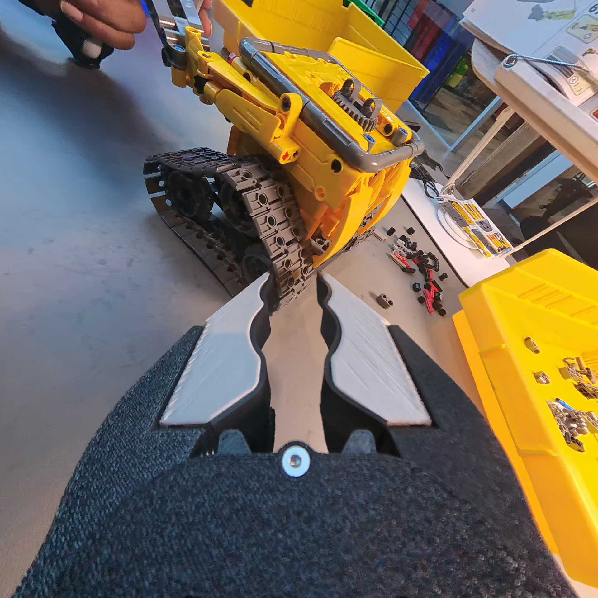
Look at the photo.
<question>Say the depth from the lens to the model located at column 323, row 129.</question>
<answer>Maybe 0.113 m.</answer>
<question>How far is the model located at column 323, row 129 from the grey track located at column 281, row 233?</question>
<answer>They're about 0.053 m apart.</answer>
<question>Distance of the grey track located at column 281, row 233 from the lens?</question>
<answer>Its depth is about 0.141 m.</answer>
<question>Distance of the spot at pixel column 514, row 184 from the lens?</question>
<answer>2.993 m.</answer>
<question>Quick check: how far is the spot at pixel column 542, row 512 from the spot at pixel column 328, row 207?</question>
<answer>Best guess: 0.260 m.</answer>
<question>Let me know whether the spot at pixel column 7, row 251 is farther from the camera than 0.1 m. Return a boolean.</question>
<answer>True</answer>
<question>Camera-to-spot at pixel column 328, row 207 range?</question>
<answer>Around 0.141 m.</answer>
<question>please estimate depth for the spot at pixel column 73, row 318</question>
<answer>Looks like 0.135 m.</answer>
